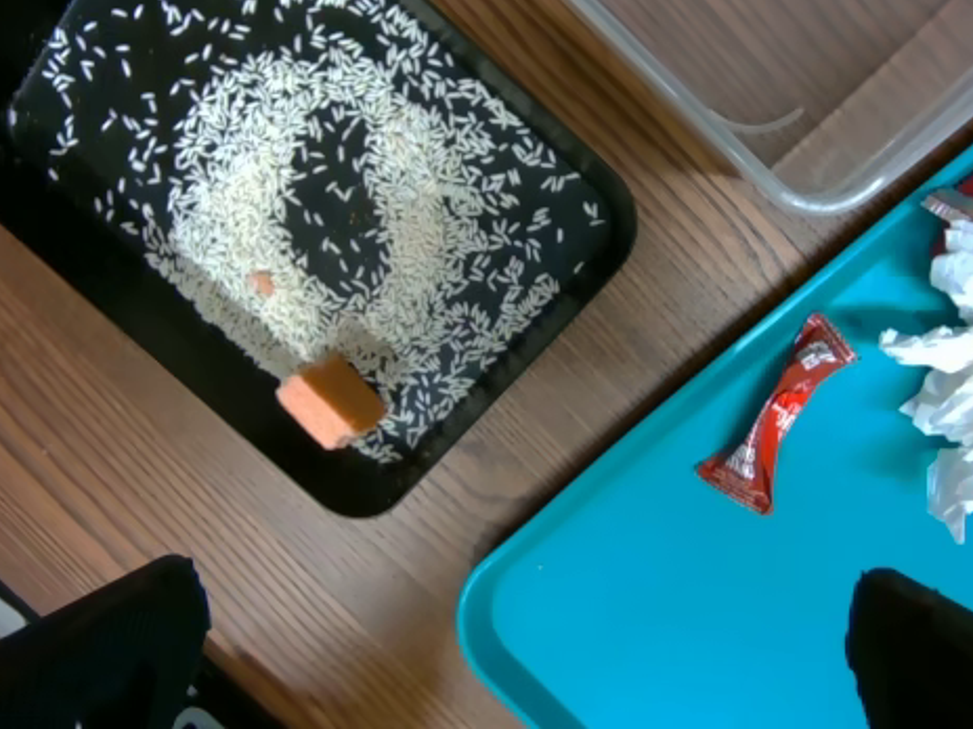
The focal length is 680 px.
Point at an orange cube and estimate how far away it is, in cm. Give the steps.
Position in the image: (332, 401)
Endpoints: (301, 371), (363, 433)
Size in pixels = sqrt((363 - 301)^2 + (433 - 371)^2) = 88 px
Actual size: about 3.7 cm
Distance from the camera = focal length * actual size / size in pixels = 680 * 3.7 / 88 = 28.6 cm
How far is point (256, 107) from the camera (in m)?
0.300
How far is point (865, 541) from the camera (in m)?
0.309
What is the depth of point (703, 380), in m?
0.290
